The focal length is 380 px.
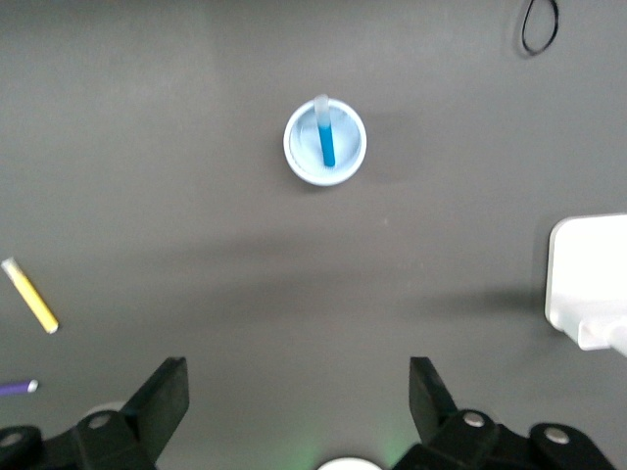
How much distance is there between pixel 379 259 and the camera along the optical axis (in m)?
0.553

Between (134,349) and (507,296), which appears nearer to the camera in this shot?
(507,296)

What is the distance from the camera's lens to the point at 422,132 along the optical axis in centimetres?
49.8

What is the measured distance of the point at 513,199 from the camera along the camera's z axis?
517mm

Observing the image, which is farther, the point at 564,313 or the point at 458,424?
the point at 564,313

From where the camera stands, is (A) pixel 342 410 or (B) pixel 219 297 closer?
(B) pixel 219 297

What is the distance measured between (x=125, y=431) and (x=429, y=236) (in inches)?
19.28

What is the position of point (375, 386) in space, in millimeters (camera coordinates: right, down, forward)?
(97, 245, 618)

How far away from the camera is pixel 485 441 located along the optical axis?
9.5cm

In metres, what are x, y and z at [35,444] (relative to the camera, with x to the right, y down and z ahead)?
(-0.073, 0.054, 0.097)

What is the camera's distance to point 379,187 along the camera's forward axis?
1.714 feet

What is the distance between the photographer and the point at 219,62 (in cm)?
48.7

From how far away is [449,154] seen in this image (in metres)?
0.504

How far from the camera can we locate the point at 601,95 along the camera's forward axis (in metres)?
0.472

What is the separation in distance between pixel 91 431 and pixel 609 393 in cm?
75.0

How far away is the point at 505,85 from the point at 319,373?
496mm

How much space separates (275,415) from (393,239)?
36.8cm
